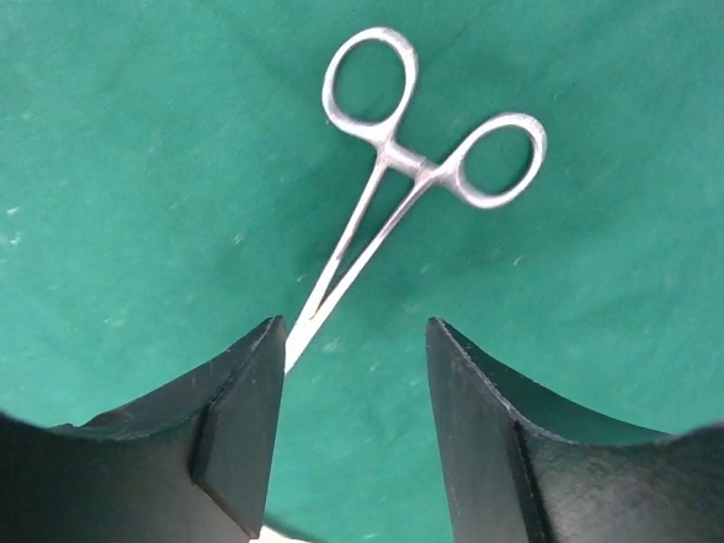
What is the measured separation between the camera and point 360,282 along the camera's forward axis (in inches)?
6.62

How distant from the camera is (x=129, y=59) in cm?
13.6

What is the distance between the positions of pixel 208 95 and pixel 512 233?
4.01 inches

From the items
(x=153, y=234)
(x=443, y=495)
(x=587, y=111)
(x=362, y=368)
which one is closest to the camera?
(x=587, y=111)

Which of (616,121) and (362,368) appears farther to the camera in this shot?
(362,368)

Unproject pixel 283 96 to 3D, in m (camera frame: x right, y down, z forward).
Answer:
(-0.022, -0.050, 0.139)

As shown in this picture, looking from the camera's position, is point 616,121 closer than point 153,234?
Yes

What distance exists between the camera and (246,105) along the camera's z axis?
0.14 metres

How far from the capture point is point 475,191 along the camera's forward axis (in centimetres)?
14.8

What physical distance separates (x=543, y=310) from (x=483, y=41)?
91 millimetres

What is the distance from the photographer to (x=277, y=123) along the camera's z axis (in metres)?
0.14

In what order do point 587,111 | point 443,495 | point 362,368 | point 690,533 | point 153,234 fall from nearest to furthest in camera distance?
1. point 690,533
2. point 587,111
3. point 153,234
4. point 362,368
5. point 443,495

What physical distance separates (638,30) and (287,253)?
0.12m

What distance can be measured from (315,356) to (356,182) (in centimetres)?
7.2

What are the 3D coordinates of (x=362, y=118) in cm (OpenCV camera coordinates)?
(0.0, -4.4, 14.0)

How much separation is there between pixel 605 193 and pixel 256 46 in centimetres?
11.1

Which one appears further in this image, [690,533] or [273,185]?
[273,185]

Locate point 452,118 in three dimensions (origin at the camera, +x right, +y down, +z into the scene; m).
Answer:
(0.026, -0.044, 0.138)

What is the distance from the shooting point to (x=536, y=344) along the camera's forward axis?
0.18 metres

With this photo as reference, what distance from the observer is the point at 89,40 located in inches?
5.28

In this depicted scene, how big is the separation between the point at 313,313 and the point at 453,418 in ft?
0.27

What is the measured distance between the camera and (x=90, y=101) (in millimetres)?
143

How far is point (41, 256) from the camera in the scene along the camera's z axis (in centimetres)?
17.2
